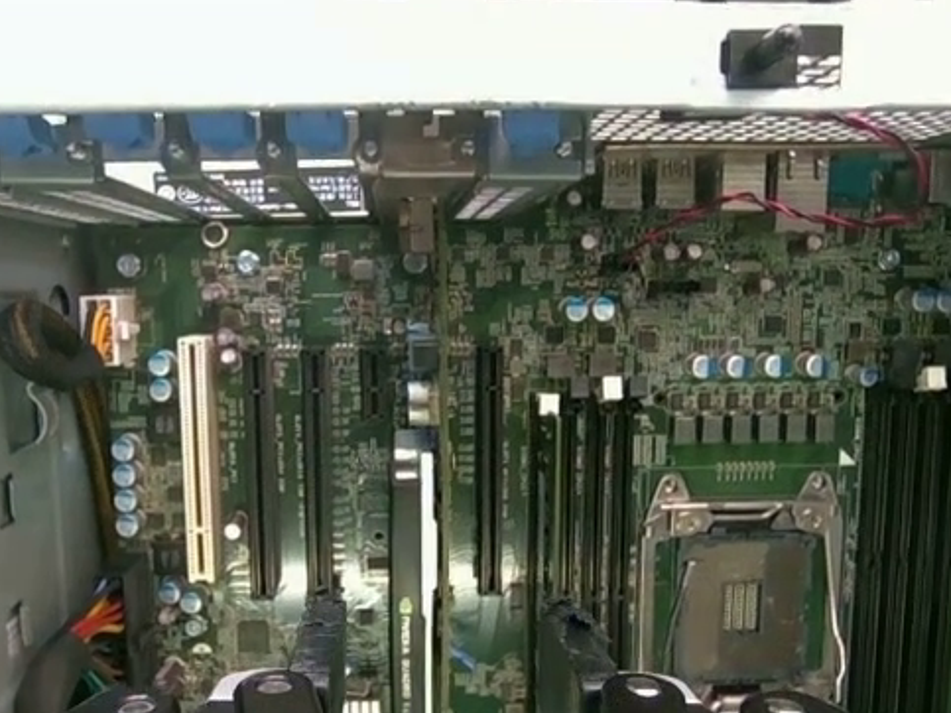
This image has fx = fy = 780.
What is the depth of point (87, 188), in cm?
17.2
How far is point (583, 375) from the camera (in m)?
0.278
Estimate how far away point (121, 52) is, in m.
0.120
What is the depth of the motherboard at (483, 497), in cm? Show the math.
True size ≈ 28.9 cm
Endpoints: (119, 527), (912, 463)
Size in the image = √((912 − 119)² + (527 − 463)²) = 796 px
Depth = focal length × true size ÷ size in the image = 780 × 28.9 ÷ 796 = 28.3 cm
